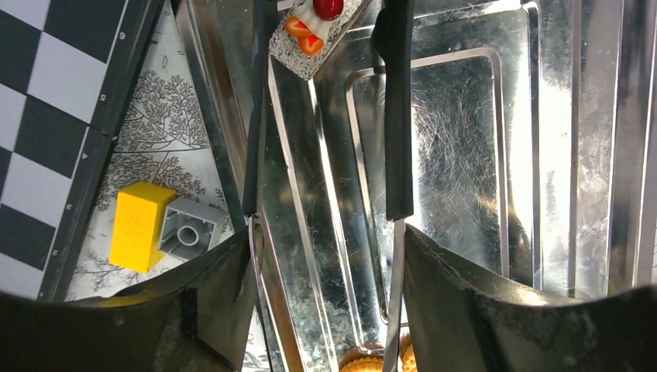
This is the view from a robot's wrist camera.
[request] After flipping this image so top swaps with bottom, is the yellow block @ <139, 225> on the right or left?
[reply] left
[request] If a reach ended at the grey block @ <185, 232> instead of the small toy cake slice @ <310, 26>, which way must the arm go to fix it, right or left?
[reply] right
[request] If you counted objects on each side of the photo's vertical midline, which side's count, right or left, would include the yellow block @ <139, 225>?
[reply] left
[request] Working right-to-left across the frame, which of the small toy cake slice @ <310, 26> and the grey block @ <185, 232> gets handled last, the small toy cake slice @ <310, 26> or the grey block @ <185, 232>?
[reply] the grey block
